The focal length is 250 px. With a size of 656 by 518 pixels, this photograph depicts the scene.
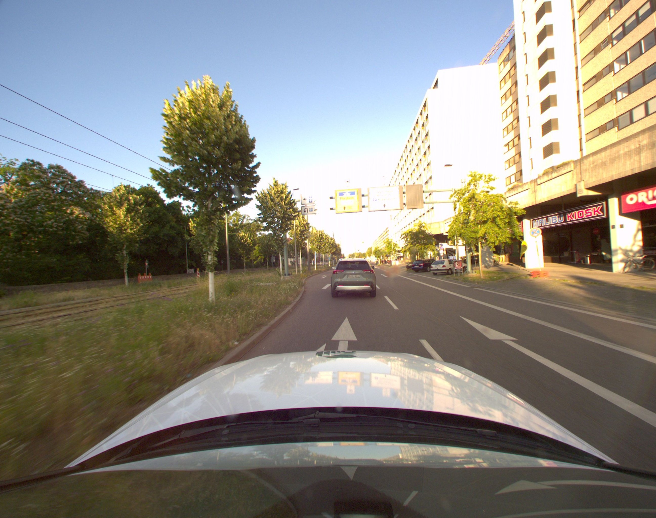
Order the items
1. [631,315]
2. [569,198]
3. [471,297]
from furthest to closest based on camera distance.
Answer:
[569,198], [471,297], [631,315]

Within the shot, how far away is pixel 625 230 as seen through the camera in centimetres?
1365

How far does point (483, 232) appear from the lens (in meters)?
14.9

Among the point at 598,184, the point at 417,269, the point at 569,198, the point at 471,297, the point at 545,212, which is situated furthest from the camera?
the point at 417,269

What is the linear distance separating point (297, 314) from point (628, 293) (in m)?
11.5

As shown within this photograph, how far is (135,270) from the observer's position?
107ft

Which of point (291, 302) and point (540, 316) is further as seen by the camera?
point (291, 302)

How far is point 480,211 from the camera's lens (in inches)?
612

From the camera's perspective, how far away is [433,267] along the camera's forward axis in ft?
73.9

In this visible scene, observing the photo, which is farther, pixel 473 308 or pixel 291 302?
pixel 291 302

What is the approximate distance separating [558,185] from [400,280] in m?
11.5

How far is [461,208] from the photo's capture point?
1791 cm

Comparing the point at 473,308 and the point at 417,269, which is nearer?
the point at 473,308

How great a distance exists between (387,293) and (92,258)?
126ft

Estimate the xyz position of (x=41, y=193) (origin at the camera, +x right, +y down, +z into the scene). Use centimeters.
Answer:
(-2636, -569, 2223)

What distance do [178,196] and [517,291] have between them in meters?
13.8

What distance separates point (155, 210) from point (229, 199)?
105 ft

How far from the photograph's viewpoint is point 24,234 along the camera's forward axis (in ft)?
78.6

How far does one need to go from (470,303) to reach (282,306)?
6.26 m

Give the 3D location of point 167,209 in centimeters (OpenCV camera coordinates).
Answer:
(-2608, -747, 3885)

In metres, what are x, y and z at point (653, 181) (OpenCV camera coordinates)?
(17.71, -4.16, 13.54)

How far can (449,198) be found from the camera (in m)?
17.7

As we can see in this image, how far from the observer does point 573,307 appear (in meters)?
7.39
